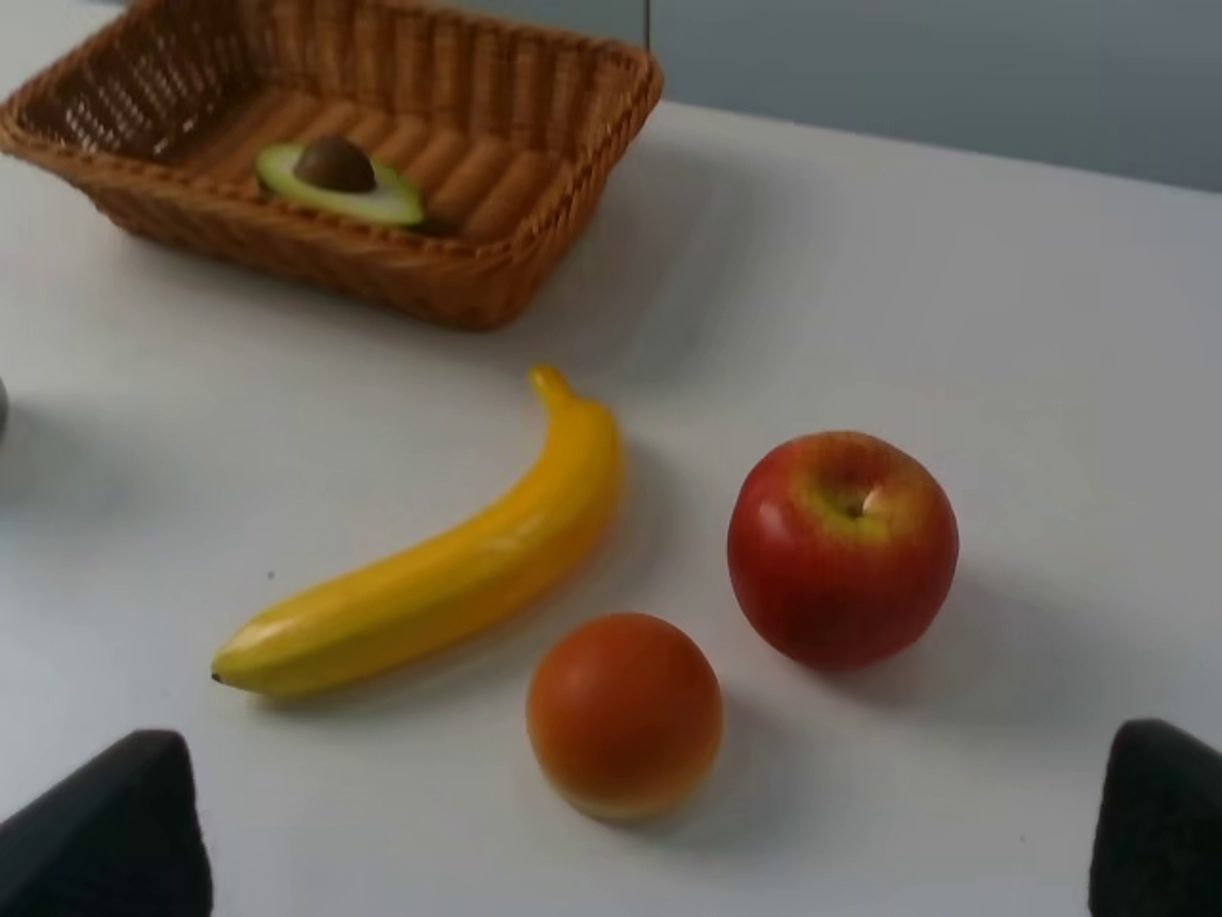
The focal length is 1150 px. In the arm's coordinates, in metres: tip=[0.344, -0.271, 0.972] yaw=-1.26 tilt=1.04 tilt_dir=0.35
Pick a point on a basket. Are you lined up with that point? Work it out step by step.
Basket: pixel (516, 268)
Where the gripper would land if lowered vertically: below the picture
Offset right in the picture: about -0.056 m
Offset up in the picture: about 0.322 m
Picture right, in the arm's axes = (cos(yaw), sin(yaw)) = (cos(-1.26), sin(-1.26)) = (0.306, -0.952)
Picture up, in the arm's axes = (-sin(yaw), cos(yaw)) = (0.952, 0.306)
Move = offset right * picture right + offset up * picture up = -0.056 * (0.306, -0.952) + 0.322 * (0.952, 0.306) = (0.289, 0.152) m
Goal = tip + move = (0.344, -0.271) + (0.289, 0.152) = (0.633, -0.119) m
Distance to move = sqrt(0.289^2 + 0.152^2) = 0.327 m
Lined up (within 0.02 m)? 0.327 >= 0.02, so no
